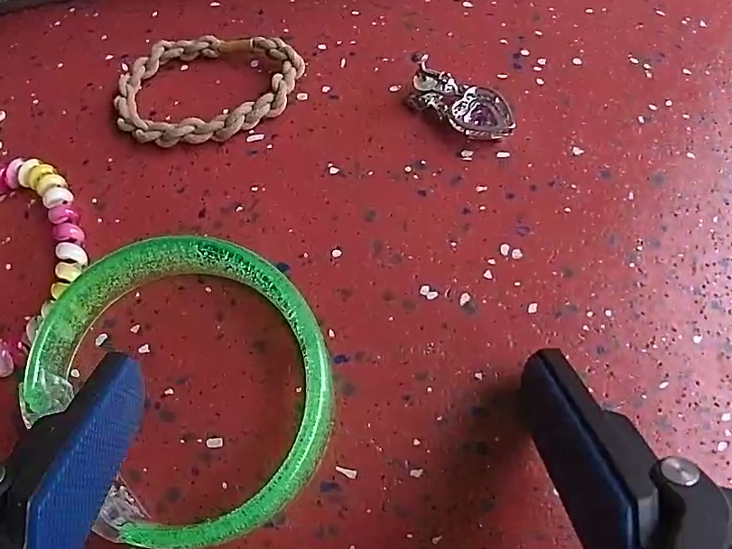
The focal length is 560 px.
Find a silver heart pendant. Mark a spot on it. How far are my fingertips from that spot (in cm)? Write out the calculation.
Where the fingertips would meet: pixel (333, 366), depth ≈ 12.9 cm
Silver heart pendant: pixel (467, 112), depth ≈ 15.5 cm
Ahead = object depth - fingertip depth = 15.5 - 12.9 = 2.6 cm
Right of the fingertips ≈ 3.9 cm
Down from the fingertips ≈ -6.6 cm
Distance = √(ahead² + right² + down²) = √(2.6² + 3.9² + (-6.6)²) = 8.1 cm
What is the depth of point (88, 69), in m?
0.191
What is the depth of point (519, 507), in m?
0.104
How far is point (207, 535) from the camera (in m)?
0.096
